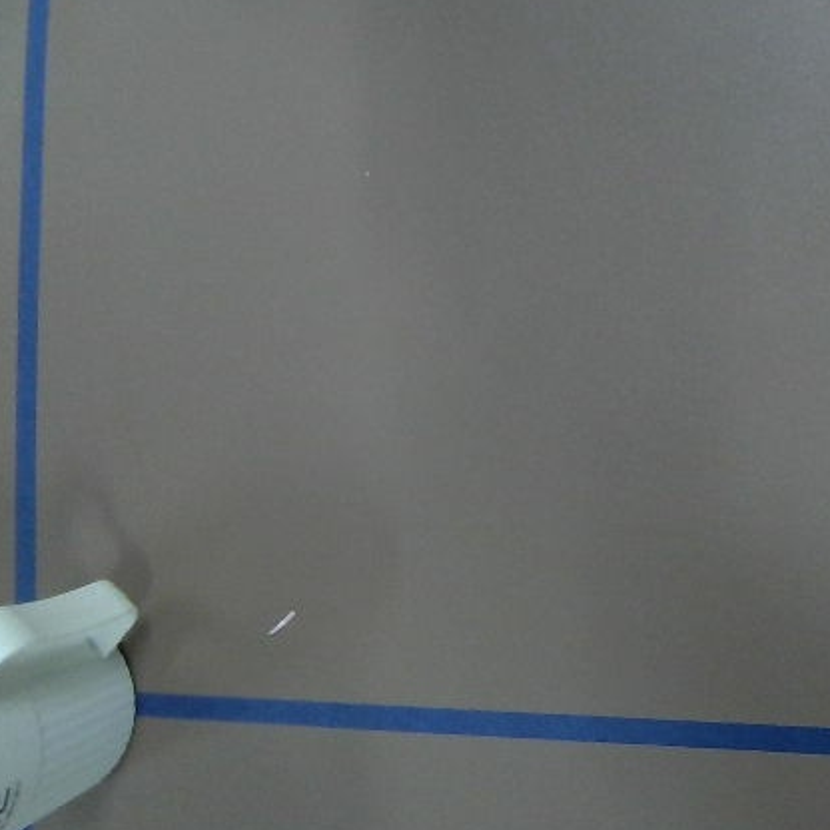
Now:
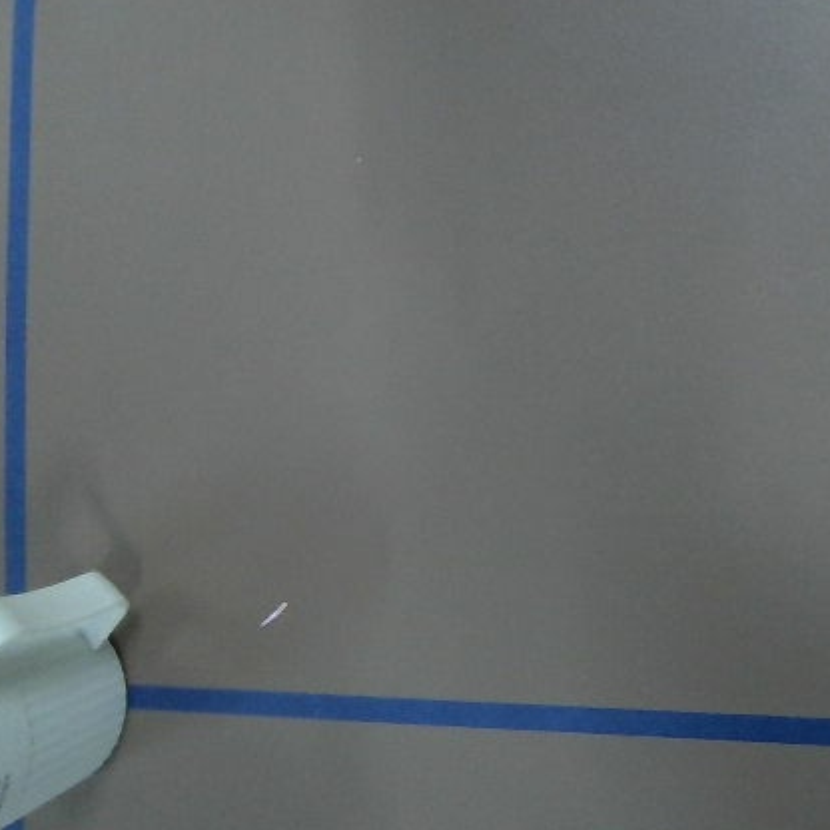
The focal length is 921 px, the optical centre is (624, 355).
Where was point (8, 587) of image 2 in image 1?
[19, 596]
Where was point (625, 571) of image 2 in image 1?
[630, 581]
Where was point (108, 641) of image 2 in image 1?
[118, 649]
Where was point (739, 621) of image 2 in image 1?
[743, 631]
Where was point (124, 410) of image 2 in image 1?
[134, 420]
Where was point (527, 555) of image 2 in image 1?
[533, 565]
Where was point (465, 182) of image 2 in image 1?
[473, 196]
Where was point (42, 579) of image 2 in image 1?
[53, 588]
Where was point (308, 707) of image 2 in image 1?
[315, 715]
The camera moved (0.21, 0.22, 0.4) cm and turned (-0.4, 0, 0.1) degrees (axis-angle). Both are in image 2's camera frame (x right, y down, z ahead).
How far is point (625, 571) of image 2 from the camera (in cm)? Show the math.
Same point in image 1: (630, 581)
Lens distortion: small
Corrected for the turn = (630, 581) rotated by (0.4, 0, -0.1) degrees = (630, 574)
Shift in x = 630 - 625 = 5 px, too small to triangulate
Depth by eye ≈ 35.4 cm
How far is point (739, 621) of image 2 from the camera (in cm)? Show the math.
Same point in image 1: (743, 631)
Lens distortion: small
Corrected for the turn = (743, 631) rotated by (0.4, 0, -0.1) degrees = (743, 624)
Shift in x = 743 - 739 = 4 px, too small to triangulate
Depth by eye ≈ 34.7 cm
